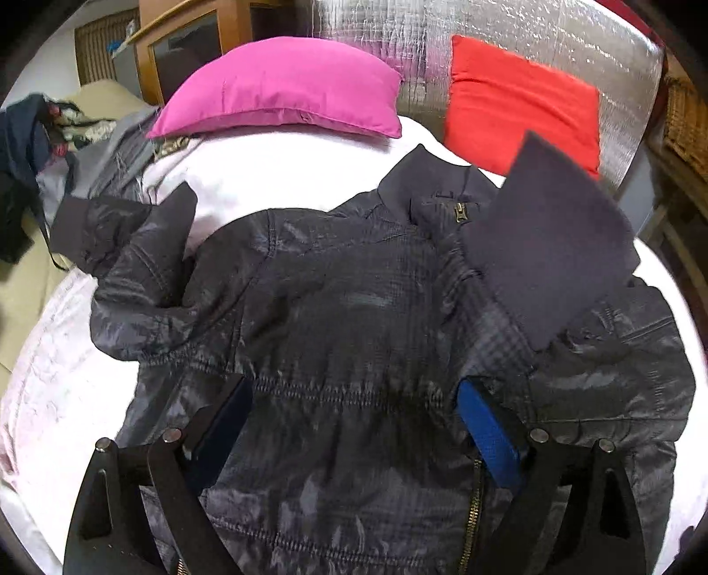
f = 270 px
Query: If I'm looking through this camera, how far away is the white bed seen at (275, 173)? Measure in inches.
Result: That's 12.7 in.
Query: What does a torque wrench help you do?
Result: It lets you tighten a bolt or nut to a specific torque.
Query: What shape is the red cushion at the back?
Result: It is roughly square with fairly straight edges.
Query: Next, the distance between the pink pillow seen at (283, 97) and the dark quilted jacket seen at (336, 309). Measure in inches.
Result: That's roughly 10.6 in.
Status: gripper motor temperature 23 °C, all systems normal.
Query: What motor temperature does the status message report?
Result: 23 °C.
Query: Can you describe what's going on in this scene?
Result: A black jacket is spread out on a white-covered surface, with dark gripper jaws reaching in from the bottom of the view. Behind it are two bright cushions in front of a shiny silvery panel. More clothes are piled off to the left.
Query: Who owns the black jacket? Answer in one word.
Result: Unknown.
